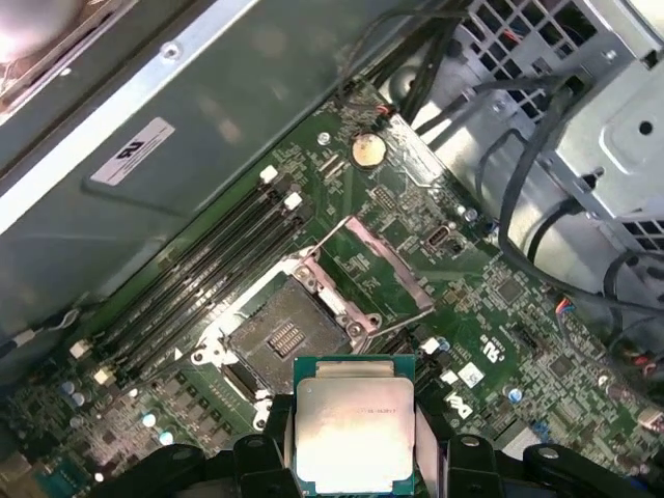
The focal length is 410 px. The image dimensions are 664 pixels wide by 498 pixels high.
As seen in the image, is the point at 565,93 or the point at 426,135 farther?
the point at 426,135

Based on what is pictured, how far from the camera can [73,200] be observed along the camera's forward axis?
0.136 meters

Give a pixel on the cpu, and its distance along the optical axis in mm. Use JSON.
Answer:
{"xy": [355, 430], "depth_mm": 149}

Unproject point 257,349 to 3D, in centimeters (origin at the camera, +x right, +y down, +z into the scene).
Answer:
(-4.4, 5.7, 24.9)

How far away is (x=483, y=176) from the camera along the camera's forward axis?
26.8cm

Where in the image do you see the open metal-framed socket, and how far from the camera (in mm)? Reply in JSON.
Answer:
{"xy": [281, 336], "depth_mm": 250}

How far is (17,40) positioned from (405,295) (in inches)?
11.46

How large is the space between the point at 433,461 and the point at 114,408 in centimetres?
21.2

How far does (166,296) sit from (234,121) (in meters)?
0.121

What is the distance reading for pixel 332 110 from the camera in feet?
0.825

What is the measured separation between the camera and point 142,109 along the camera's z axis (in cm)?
10.3

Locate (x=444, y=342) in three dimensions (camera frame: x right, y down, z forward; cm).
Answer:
(6.9, 5.3, 24.9)

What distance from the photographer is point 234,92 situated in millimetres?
158

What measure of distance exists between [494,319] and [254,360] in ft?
0.494

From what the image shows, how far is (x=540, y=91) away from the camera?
0.237 meters

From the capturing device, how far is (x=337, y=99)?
24.9cm

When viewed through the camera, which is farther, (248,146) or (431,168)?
(431,168)

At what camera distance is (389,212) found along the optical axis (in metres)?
0.254

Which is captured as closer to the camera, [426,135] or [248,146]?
[248,146]
